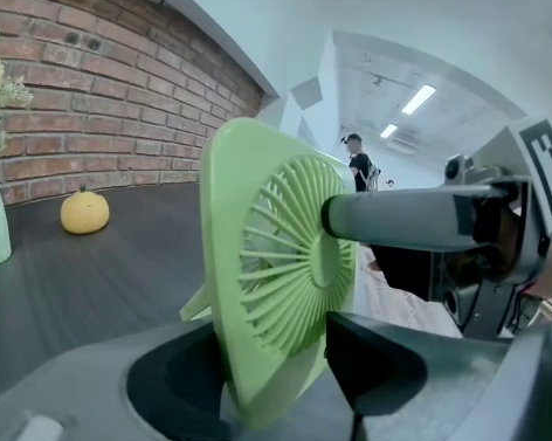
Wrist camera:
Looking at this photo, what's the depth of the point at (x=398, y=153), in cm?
about 455.3 centimetres
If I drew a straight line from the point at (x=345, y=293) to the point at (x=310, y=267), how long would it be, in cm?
about 4.1 centimetres
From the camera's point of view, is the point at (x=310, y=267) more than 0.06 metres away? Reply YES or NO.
YES
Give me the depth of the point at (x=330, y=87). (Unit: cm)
about 231.0 centimetres
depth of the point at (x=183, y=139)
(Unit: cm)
about 71.3 centimetres
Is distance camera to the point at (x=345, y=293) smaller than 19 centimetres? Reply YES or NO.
YES
